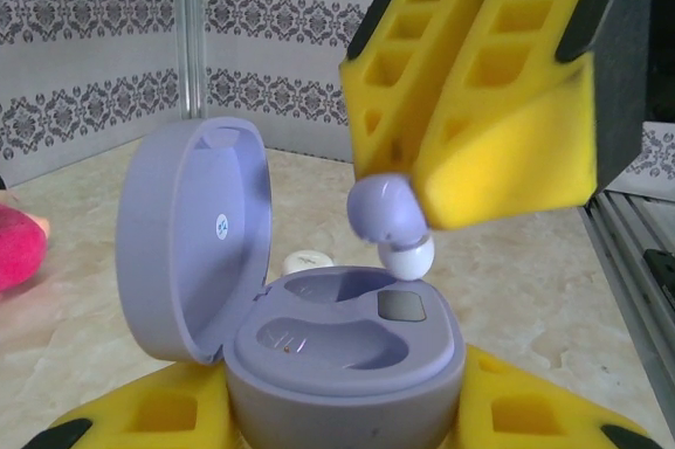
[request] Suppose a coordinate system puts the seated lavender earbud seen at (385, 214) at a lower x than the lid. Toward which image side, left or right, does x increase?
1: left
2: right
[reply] 1
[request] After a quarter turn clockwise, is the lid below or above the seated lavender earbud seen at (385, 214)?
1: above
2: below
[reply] 1
